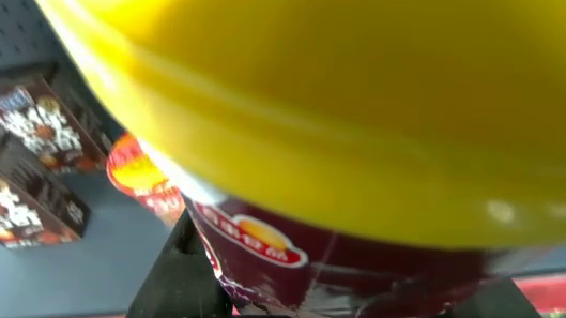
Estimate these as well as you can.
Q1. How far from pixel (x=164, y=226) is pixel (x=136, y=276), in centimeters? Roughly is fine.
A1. ~6 centimetres

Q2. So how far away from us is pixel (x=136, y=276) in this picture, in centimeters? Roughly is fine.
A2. ~36 centimetres

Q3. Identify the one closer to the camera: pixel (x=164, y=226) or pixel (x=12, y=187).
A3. pixel (x=12, y=187)

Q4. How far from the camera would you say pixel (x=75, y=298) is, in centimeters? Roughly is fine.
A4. ~35 centimetres

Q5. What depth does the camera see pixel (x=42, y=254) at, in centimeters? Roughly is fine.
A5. ~39 centimetres

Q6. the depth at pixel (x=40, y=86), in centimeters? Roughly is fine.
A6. ~36 centimetres

